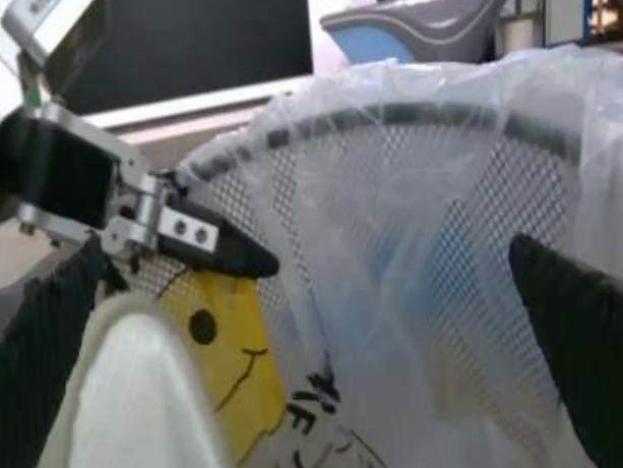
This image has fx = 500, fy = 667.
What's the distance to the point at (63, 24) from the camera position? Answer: That's 20.8cm.
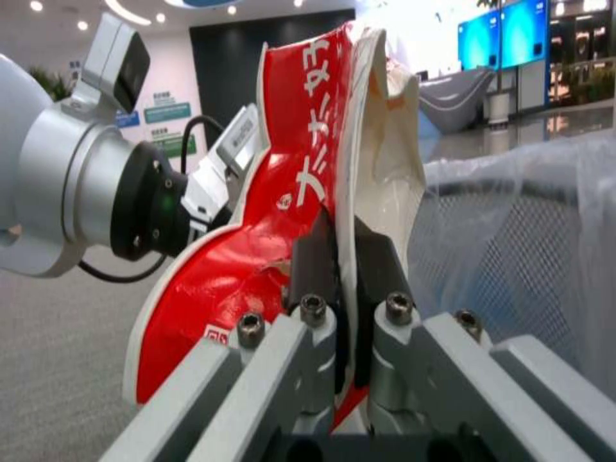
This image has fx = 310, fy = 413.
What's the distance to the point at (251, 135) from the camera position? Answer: That's 22.9cm.
